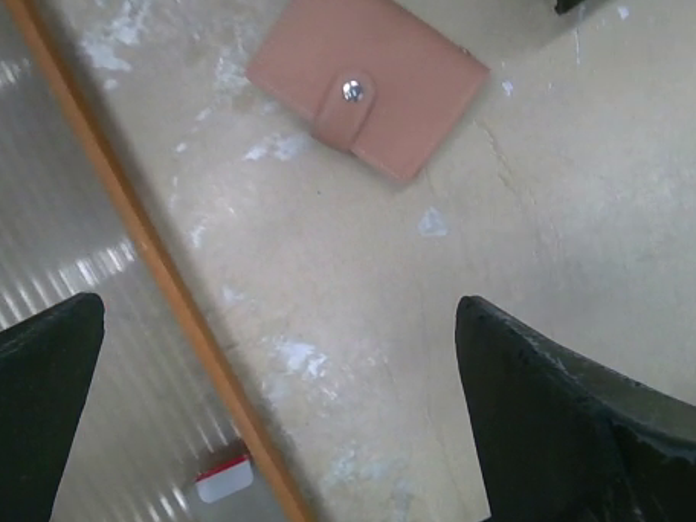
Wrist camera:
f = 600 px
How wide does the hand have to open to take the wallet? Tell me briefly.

Probably around 4.1 inches.

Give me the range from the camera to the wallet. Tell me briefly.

12.0 inches from the camera.

